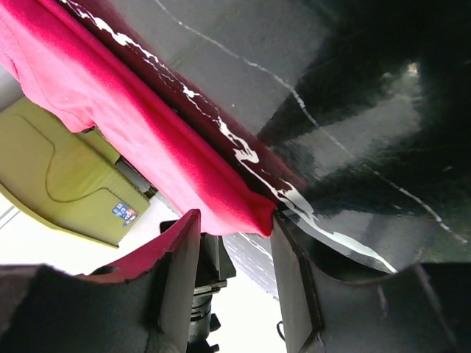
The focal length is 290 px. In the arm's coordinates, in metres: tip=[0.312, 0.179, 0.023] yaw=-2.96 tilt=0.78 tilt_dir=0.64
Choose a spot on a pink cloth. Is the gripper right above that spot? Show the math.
Pink cloth: pixel (66, 71)
Going straight down, the gripper lands at: (254, 195)
Error right in the picture ≈ -0.103 m
Error up in the picture ≈ 0.037 m
Picture right, in the arm's axes = (cos(yaw), sin(yaw)) = (cos(-2.96), sin(-2.96)) = (-0.984, -0.181)
Picture up, in the arm's axes = (-sin(yaw), cos(yaw)) = (0.181, -0.984)
Move = error right × picture right + error up × picture up = -0.103 × (-0.984, -0.181) + 0.037 × (0.181, -0.984) = (0.108, -0.018) m
Goal = tip + move = (0.312, 0.179) + (0.108, -0.018) = (0.420, 0.161) m
Length of the move = √(0.108² + (-0.018)²) = 0.109 m
Lined up (within 0.02 m)? 0.109 ≥ 0.02, so no
